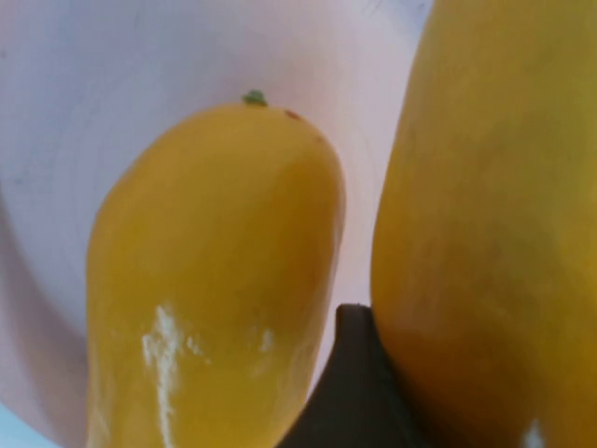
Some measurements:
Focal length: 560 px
the point at (328,413) vs the point at (259,63), which is further away
Answer:
point at (259,63)
The point at (105,155) — depth in centimetres? A rough figure will do. Number only.
Answer:
18
i need the depth for the point at (73,143)
In centimetres, please. A rough figure will do. Number only.
Answer:
18
Estimate how far from the lens the point at (55,253) is. In centimetres, please. A rough figure will do. Number only.
Answer:
19
Is the point at (31,343) more than 30 centimeters from where the picture was taken? Write 1 for yes and 0 for no.
Answer:
0
Quick one: depth of the point at (59,112) in centimetres? A rough figure will do. Number only.
Answer:
18
